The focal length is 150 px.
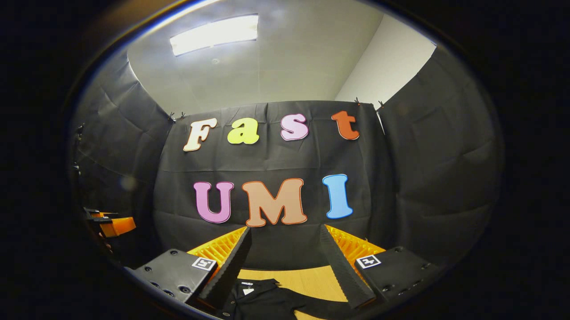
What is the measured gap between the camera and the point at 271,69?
5.029 ft

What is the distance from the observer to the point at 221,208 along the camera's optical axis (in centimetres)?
77.8

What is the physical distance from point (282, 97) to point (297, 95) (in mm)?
270

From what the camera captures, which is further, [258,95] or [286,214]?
[258,95]

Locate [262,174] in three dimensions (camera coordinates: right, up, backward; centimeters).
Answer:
(-11.5, 0.2, -83.8)

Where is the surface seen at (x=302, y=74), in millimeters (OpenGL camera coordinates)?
(284, 1645, -1655)

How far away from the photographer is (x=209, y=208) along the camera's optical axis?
779mm

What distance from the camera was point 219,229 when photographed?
74.0 centimetres

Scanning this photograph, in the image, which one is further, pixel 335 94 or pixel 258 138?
pixel 335 94

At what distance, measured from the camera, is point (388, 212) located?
75.3 cm

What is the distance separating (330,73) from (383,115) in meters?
1.306

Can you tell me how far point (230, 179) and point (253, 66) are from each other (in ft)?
5.940

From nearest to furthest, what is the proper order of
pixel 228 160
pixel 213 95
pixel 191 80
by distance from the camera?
pixel 228 160
pixel 191 80
pixel 213 95

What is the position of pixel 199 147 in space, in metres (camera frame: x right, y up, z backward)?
(-0.574, 0.212, -0.886)

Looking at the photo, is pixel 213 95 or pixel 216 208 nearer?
pixel 216 208

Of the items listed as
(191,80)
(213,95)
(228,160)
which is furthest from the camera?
(213,95)

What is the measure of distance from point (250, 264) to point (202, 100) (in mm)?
2765

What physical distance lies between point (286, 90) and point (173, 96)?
2.005 m

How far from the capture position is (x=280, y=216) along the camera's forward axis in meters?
0.768

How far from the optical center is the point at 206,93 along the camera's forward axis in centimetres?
186.2

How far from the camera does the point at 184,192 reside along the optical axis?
0.791 m

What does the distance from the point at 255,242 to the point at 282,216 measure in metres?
0.228

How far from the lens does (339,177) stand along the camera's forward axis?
2.707 ft
